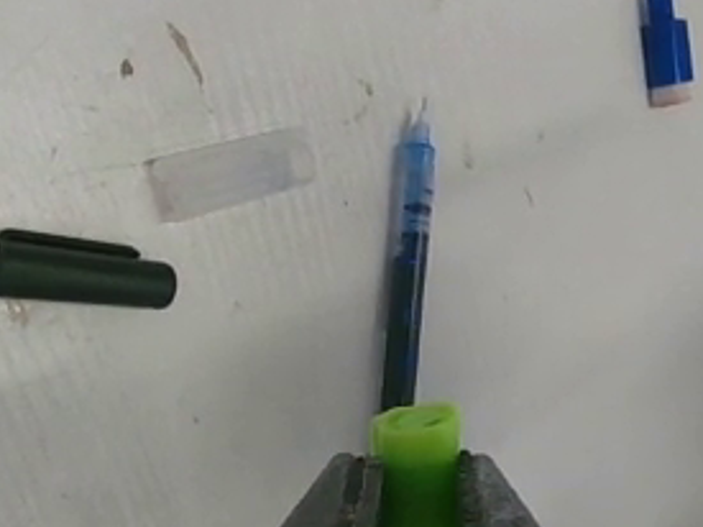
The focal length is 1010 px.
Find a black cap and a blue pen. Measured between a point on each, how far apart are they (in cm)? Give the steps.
Black cap: at (77, 272), depth ≈ 20.9 cm
Blue pen: at (410, 257), depth ≈ 28.0 cm
Gap across the image ≈ 6.9 cm
Depth gap = 28.0 - 20.9 = 7.1 cm
Distance = √(gap across the image² + depth gap²) = √(6.9² + 7.1²) = 9.9 cm
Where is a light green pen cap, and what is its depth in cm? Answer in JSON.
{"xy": [417, 500], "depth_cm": 13.9}
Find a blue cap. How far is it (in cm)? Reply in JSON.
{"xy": [665, 42], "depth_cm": 35.9}
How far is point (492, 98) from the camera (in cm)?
30.9
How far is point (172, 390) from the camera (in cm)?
23.6
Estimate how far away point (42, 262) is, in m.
0.20
